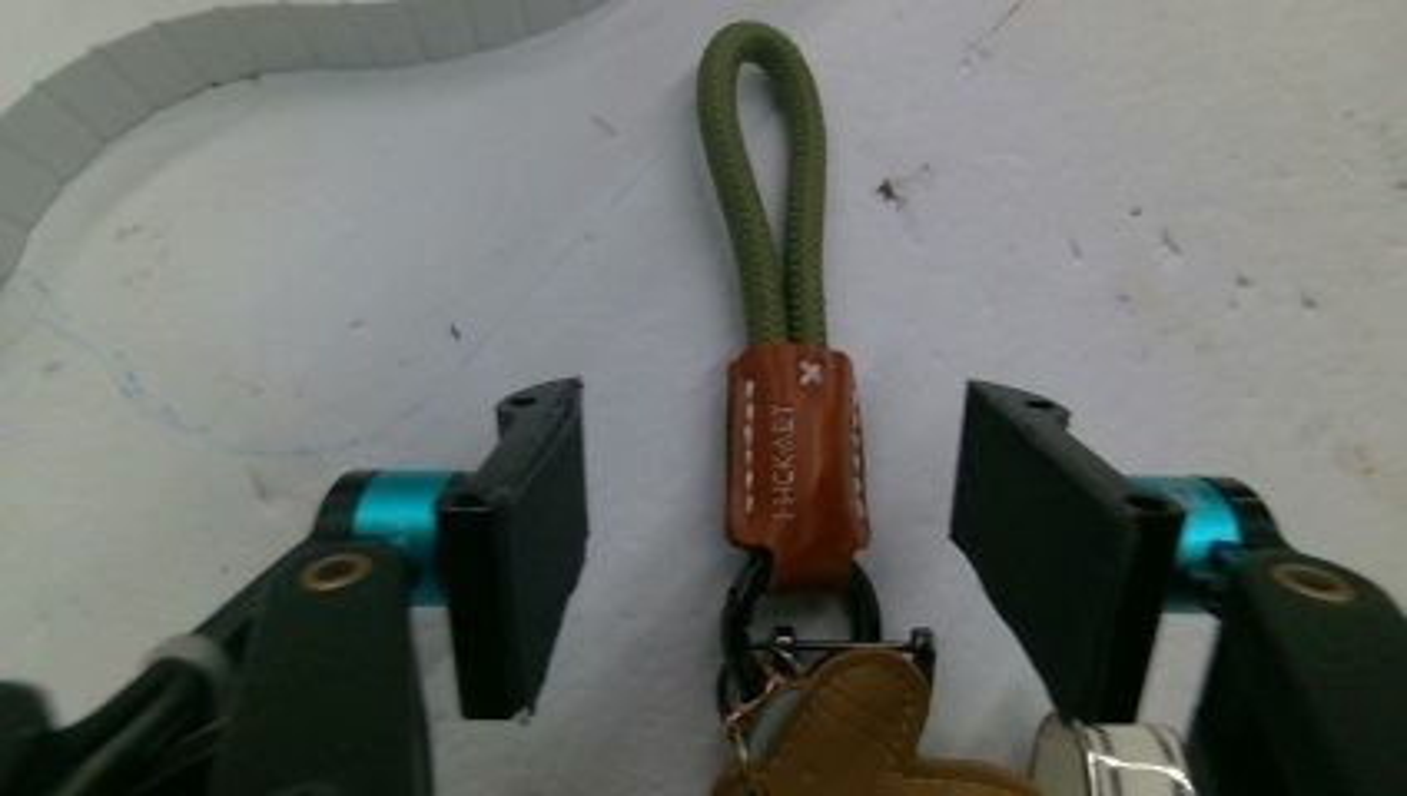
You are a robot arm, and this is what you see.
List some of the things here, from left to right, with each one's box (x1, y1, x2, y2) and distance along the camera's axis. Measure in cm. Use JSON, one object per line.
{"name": "green rope keychain", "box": [697, 23, 1035, 796], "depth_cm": 10.3}
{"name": "brown leather charm", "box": [713, 650, 1039, 796], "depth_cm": 10.4}
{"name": "brown leather charm", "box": [727, 345, 869, 594], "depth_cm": 11.3}

